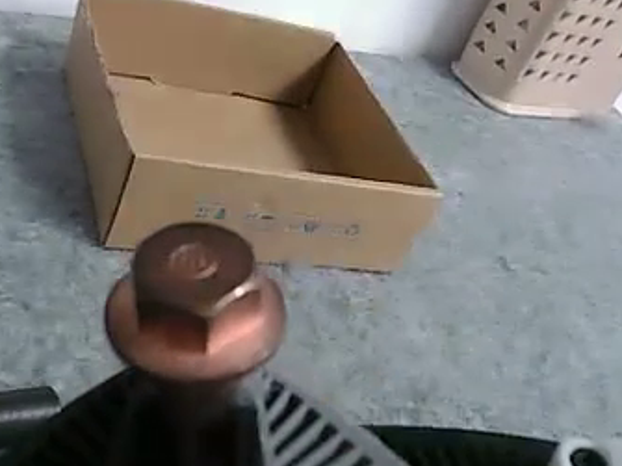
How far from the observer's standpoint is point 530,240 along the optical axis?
521 mm

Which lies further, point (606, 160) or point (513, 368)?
point (606, 160)

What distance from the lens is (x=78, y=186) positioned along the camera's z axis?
1.287 feet

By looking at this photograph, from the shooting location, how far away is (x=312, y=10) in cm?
61.3

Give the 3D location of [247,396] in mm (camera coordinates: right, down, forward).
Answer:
(-9, 23, 115)

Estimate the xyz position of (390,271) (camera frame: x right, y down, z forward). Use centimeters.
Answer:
(4.2, 2.1, 44.4)

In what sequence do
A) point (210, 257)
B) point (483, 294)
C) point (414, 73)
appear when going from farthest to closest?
point (414, 73), point (483, 294), point (210, 257)

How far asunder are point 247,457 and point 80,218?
0.943 feet

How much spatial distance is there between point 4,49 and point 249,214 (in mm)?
182

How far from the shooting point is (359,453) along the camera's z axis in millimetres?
106

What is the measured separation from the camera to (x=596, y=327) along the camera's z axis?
0.478 meters

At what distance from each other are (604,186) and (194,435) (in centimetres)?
54.6

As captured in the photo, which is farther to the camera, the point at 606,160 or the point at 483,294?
the point at 606,160

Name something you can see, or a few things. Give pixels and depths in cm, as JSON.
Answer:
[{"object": "copper bolt", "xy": [192, 301], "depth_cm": 9.7}]

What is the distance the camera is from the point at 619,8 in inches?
26.50

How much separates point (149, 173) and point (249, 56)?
18.6cm

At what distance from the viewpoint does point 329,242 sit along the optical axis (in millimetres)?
414

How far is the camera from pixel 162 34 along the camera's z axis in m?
0.486
